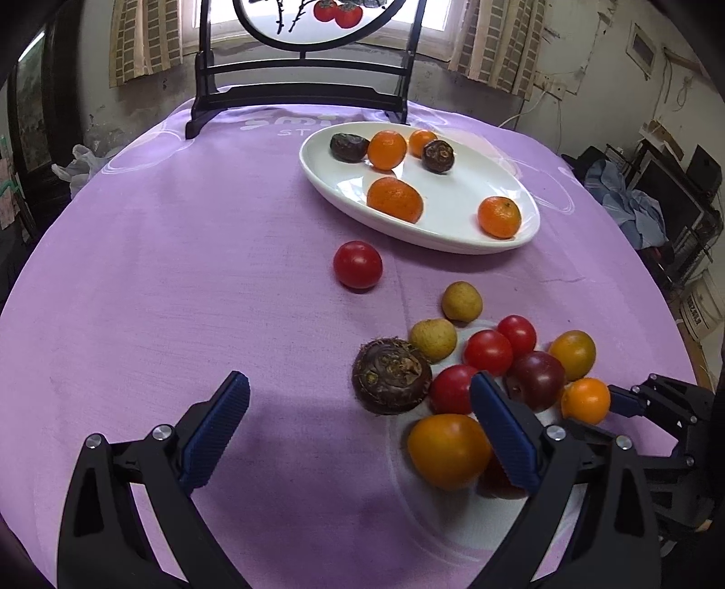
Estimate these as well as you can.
the rough brown bulb real width	41 millimeters
depth to the rough brown bulb	133 millimeters
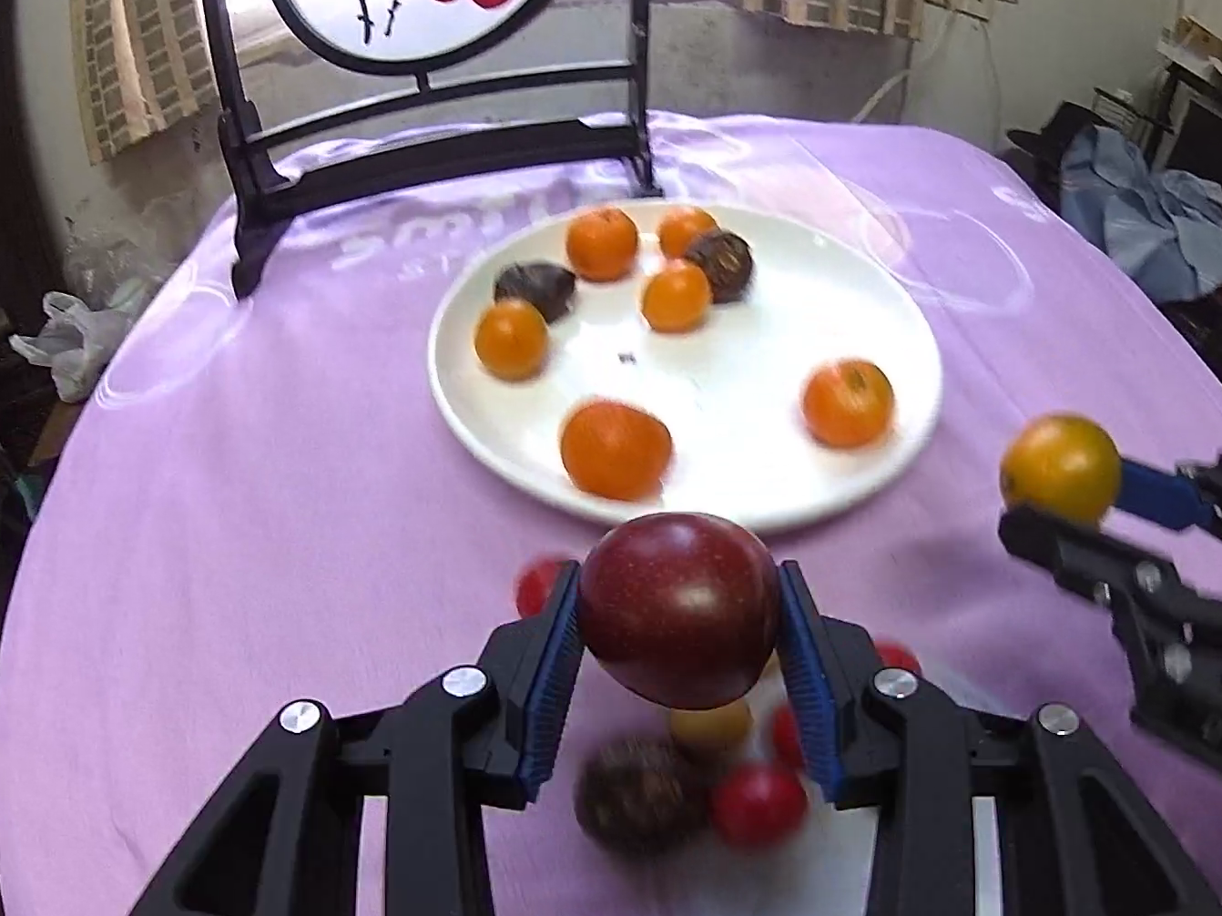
the dark red plum real width	36 millimeters
depth to the dark red plum	91 millimeters
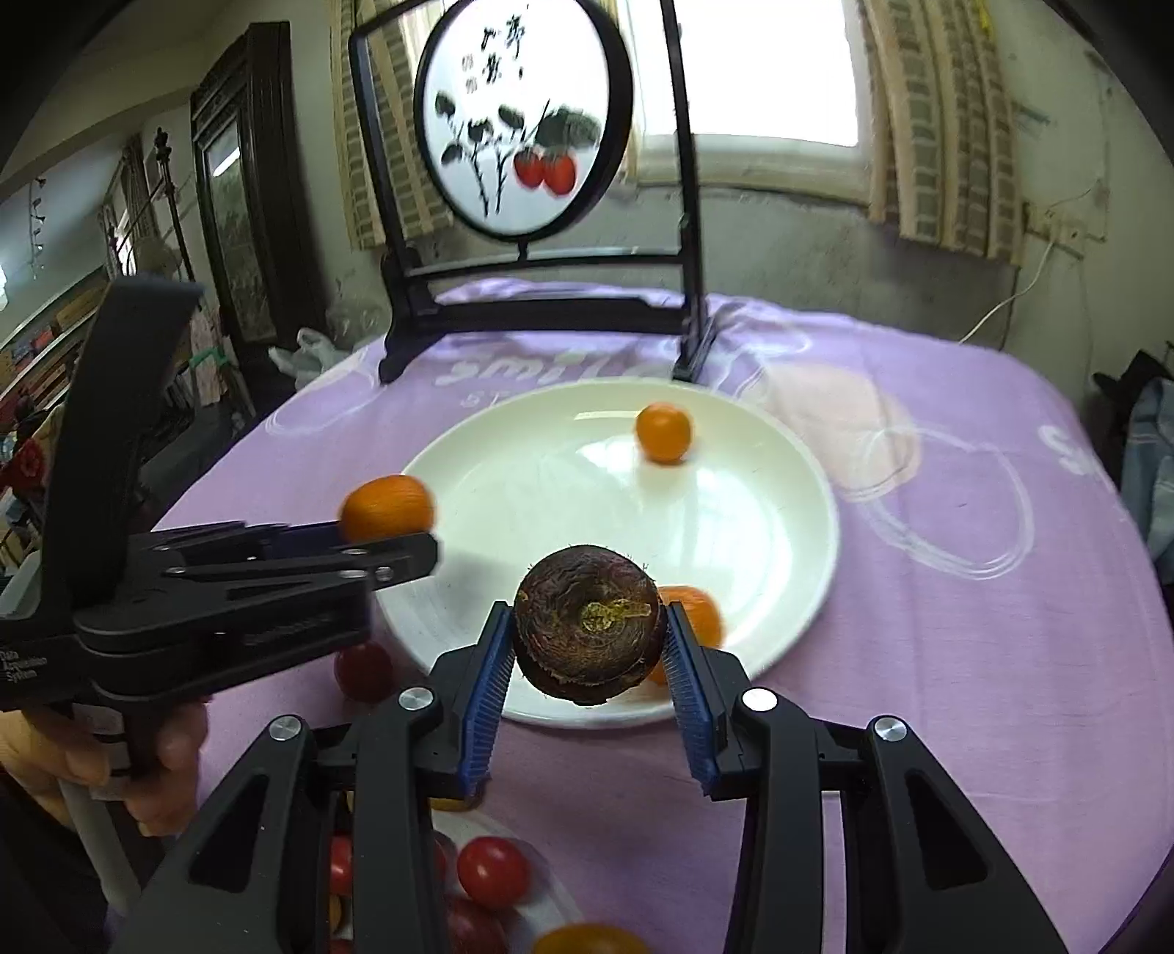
the dark brown round fruit real width	36 millimeters
depth to the dark brown round fruit	104 millimeters
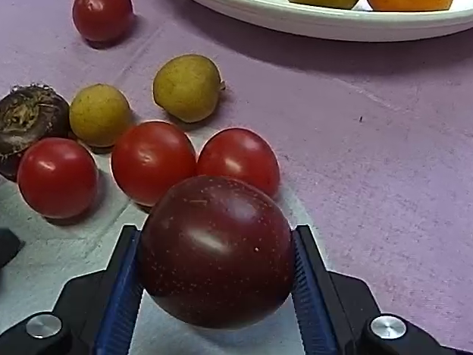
the dark purple plum real width	37 millimeters
depth to the dark purple plum	101 millimeters
